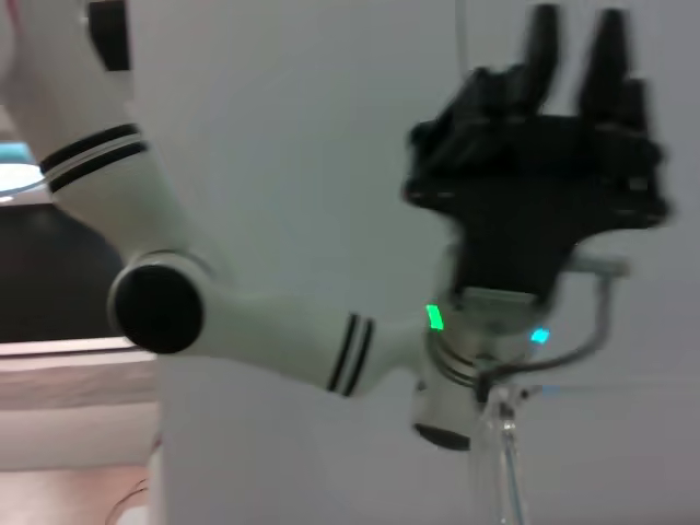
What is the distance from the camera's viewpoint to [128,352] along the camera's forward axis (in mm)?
4066

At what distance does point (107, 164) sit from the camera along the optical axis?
1.367ft

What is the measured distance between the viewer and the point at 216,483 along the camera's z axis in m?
0.787

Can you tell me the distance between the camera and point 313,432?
77.6cm

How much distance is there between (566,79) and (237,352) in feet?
1.724

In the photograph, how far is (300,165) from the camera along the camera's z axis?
783 mm

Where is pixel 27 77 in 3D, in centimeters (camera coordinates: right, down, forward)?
(-19.6, -11.2, 39.7)

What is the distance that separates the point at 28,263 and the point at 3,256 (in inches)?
6.28

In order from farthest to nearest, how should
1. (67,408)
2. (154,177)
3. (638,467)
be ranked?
(67,408)
(638,467)
(154,177)

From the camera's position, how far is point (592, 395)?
767 mm

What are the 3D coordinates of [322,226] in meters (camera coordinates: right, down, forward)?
(-0.042, -0.045, 0.782)

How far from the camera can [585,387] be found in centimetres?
76.8

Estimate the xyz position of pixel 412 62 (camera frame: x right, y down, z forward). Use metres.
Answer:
(0.065, -0.238, 0.784)

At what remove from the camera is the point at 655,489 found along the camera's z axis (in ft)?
2.501

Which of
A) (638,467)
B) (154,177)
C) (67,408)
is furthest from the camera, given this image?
(67,408)

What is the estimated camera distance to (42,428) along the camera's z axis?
10.755ft

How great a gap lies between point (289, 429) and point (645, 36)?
2.011ft

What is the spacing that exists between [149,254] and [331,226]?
1.170ft

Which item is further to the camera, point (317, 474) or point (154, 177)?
point (317, 474)

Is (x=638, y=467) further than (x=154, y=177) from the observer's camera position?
Yes

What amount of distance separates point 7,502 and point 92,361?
5.301 ft

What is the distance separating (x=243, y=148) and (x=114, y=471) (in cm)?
237.8

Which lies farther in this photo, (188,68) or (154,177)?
(188,68)
